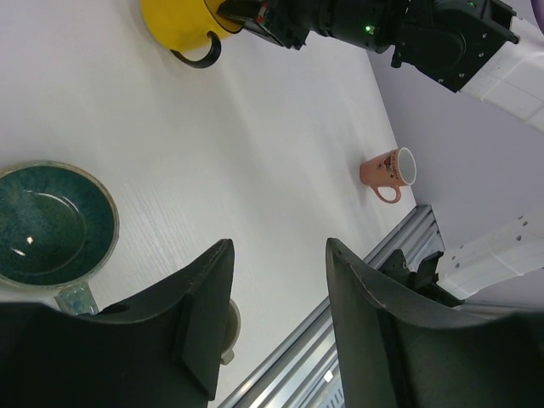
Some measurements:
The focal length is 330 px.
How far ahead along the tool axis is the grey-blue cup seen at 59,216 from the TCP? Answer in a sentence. Moving straight along its axis, the tool tip reaches the level of the grey-blue cup seen at 59,216 after 9.8 centimeters.
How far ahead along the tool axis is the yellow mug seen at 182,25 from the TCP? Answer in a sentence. Moving straight along its axis, the tool tip reaches the level of the yellow mug seen at 182,25 after 29.3 centimeters.
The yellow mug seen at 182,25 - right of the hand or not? No.
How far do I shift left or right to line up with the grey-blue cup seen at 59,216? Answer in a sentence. The left/right displacement of the grey-blue cup seen at 59,216 relative to the tool tip is 19.6 centimeters to the left.
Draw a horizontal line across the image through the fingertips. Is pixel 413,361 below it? Yes.
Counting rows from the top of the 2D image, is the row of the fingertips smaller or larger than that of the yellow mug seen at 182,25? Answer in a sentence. The row number is larger for the fingertips.
